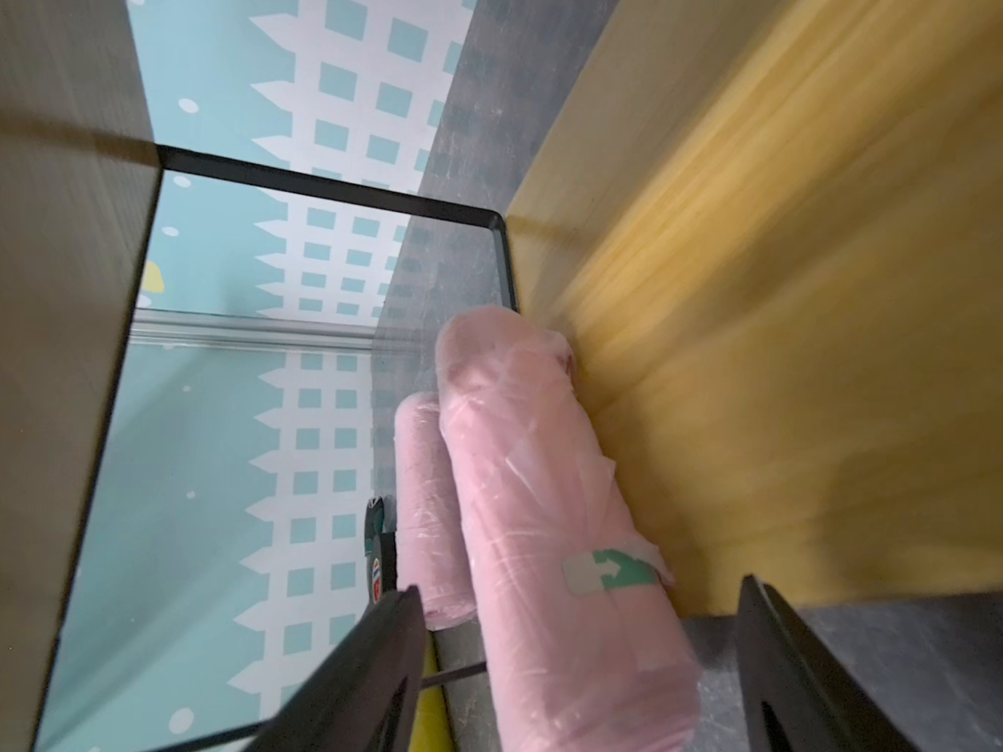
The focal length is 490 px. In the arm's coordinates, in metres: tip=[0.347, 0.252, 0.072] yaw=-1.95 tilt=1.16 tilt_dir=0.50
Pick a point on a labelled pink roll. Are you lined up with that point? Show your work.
Labelled pink roll: pixel (591, 657)
Spot straight below the gripper: (758, 592)
Offset right in the image: about -0.018 m
Offset up in the image: about -0.014 m
Image right, in the arm's axes = (cos(yaw), sin(yaw)) = (cos(-1.95), sin(-1.95)) = (-0.370, -0.929)
Image up, in the arm's axes = (-sin(yaw), cos(yaw)) = (0.929, -0.370)
Move = offset right * image right + offset up * image up = -0.018 * (-0.370, -0.929) + (-0.014) * (0.929, -0.370) = (-0.006, 0.022) m
Goal = tip + move = (0.347, 0.252) + (-0.006, 0.022) = (0.341, 0.274) m
Length of the move = sqrt((-0.006)^2 + 0.022^2) = 0.023 m
Lined up (within 0.02 m)? 0.023 >= 0.02, so no
